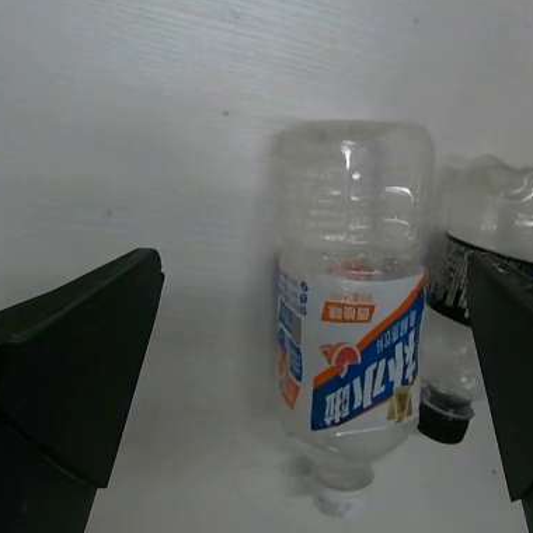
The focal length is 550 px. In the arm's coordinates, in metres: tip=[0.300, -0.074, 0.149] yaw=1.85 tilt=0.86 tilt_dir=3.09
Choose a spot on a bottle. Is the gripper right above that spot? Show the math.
Bottle: at (355, 220)
Spot straight below the gripper: (223, 212)
Error right in the picture ≈ 0.053 m
Error up in the picture ≈ -0.001 m
Picture right, in the arm's axes = (cos(yaw), sin(yaw)) = (cos(1.85), sin(1.85)) = (-0.276, 0.961)
Picture up, in the arm's axes = (-sin(yaw), cos(yaw)) = (-0.961, -0.276)
Move = error right × picture right + error up × picture up = 0.053 × (-0.276, 0.961) + (-0.001) × (-0.961, -0.276) = (-0.014, 0.051) m
Target = tip + move = (0.300, -0.074) + (-0.014, 0.051) = (0.286, -0.023) m
Length of the move = √((-0.014)² + 0.051²) = 0.053 m
Lined up (within 0.02 m)? 0.053 ≥ 0.02, so no
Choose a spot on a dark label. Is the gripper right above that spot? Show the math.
Dark label: at (448, 270)
Spot straight below the gripper: (223, 212)
Error right in the picture ≈ 0.110 m
Error up in the picture ≈ -0.030 m
Picture right, in the arm's axes = (cos(yaw), sin(yaw)) = (cos(1.85), sin(1.85)) = (-0.276, 0.961)
Picture up, in the arm's axes = (-sin(yaw), cos(yaw)) = (-0.961, -0.276)
Move = error right × picture right + error up × picture up = 0.110 × (-0.276, 0.961) + (-0.030) × (-0.961, -0.276) = (-0.002, 0.114) m
Target = tip + move = (0.300, -0.074) + (-0.002, 0.114) = (0.298, 0.040) m
Length of the move = √((-0.002)² + 0.114²) = 0.114 m
Lined up (within 0.02 m)? 0.114 ≥ 0.02, so no
